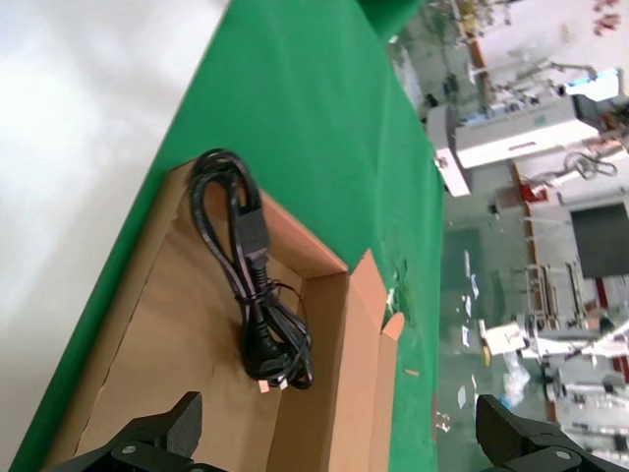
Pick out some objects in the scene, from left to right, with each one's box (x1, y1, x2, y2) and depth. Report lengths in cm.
- green cloth: [11, 0, 442, 472], 44.3 cm
- cardboard box: [47, 164, 403, 472], 25.6 cm
- black power cable: [190, 149, 313, 389], 28.3 cm
- white machine: [427, 95, 601, 197], 247.7 cm
- white paper scrap: [457, 385, 466, 409], 292.8 cm
- white paper scrap: [485, 322, 525, 355], 354.4 cm
- clear plastic bag: [503, 352, 531, 407], 424.5 cm

